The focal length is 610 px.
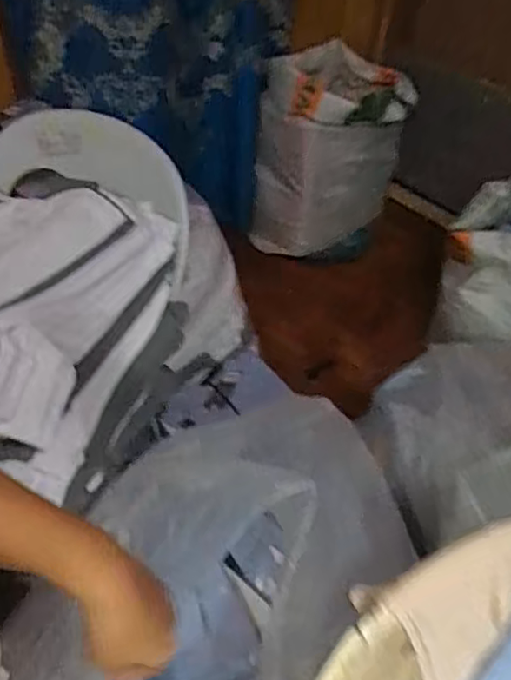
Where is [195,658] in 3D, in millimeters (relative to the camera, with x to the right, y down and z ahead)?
(-70, 370, 707)

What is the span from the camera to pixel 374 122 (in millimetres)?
1612

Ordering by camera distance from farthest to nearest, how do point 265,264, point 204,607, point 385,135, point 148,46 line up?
point 265,264
point 385,135
point 148,46
point 204,607

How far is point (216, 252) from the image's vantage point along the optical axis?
1.293 meters

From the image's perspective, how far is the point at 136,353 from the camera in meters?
0.814

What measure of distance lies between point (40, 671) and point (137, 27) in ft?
4.340

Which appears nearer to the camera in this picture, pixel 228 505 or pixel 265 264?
pixel 228 505

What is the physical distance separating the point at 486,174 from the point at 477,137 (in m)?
0.115

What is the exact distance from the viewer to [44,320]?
25.97 inches

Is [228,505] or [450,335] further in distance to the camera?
[450,335]

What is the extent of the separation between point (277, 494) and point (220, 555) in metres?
0.082

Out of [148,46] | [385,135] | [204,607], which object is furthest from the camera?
[385,135]

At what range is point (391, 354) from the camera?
156.6 centimetres

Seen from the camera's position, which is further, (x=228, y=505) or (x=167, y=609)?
(x=228, y=505)

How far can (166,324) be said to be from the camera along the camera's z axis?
0.853 m

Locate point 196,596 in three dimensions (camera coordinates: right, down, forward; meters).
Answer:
(-0.069, 0.302, 0.718)

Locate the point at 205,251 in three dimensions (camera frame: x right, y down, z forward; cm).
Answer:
(-10.2, -18.1, 124.5)

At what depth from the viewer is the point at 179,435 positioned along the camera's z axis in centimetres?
71.7

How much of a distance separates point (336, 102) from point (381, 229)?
53.5cm

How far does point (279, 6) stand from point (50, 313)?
141.3cm

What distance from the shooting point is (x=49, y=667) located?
0.585 metres

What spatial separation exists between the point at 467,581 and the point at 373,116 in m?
1.389

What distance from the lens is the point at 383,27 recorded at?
2005mm
